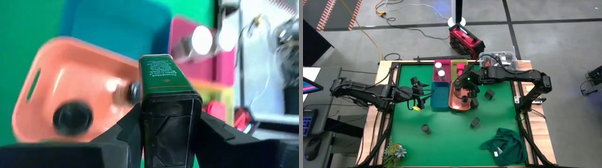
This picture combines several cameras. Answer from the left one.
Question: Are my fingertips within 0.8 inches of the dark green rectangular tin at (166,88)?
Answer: no

